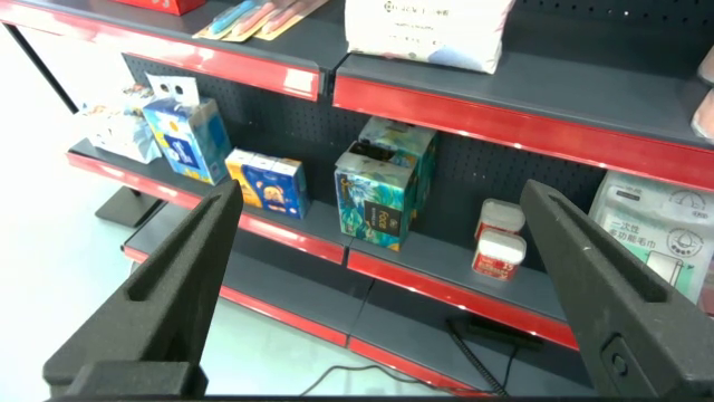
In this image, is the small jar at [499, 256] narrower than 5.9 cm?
No
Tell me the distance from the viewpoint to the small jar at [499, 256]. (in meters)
0.66 m
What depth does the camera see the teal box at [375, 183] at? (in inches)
24 in
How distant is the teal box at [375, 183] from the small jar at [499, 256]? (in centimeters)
26 cm
